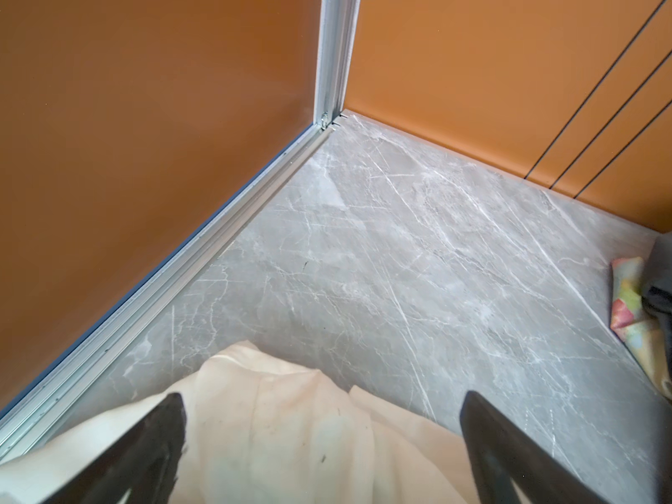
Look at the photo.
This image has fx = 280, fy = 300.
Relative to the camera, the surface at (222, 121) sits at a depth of 0.309 m.
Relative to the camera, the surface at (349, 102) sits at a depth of 0.501 m.
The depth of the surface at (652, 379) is 0.259 m.
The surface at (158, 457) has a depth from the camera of 0.077 m.
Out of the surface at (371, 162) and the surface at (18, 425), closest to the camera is the surface at (18, 425).
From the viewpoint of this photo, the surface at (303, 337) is 0.242 m away.
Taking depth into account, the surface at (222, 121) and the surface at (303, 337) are 0.237 m apart.
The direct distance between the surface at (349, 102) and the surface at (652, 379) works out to 0.498 m.
